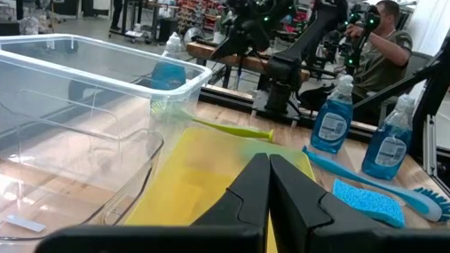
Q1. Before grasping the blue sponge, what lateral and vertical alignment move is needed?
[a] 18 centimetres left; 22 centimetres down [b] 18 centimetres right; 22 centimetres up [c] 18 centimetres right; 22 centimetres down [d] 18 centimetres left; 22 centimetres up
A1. [c] 18 centimetres right; 22 centimetres down

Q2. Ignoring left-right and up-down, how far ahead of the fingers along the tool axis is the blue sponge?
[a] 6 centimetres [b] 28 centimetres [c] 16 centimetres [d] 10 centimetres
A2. [b] 28 centimetres

